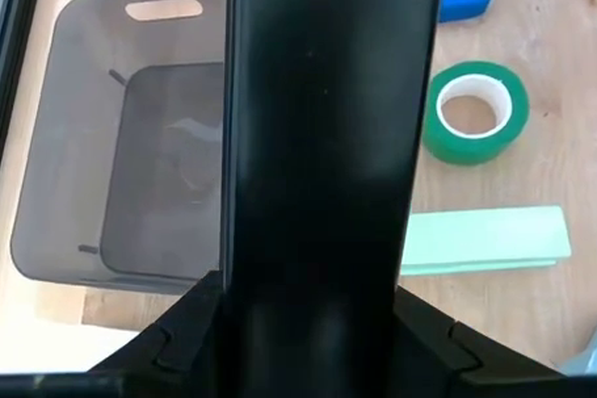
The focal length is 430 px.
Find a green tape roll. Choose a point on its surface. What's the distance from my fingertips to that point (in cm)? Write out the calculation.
Where the fingertips would meet: at (286, 283), depth ≈ 11.0 cm
Green tape roll: at (484, 80), depth ≈ 26.2 cm
Forward = object depth - fingertip depth = 26.2 - 11.0 = 15.2 cm
Right of the fingertips ≈ 13.8 cm
Down from the fingertips ≈ -9.9 cm
Total distance = sqrt(forward^2 + right^2 + down^2) = sqrt(15.2^2 + 13.8^2 + (-9.9)^2) = 22.8 cm
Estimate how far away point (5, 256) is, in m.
0.36
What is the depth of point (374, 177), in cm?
6.9
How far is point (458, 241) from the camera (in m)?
0.23
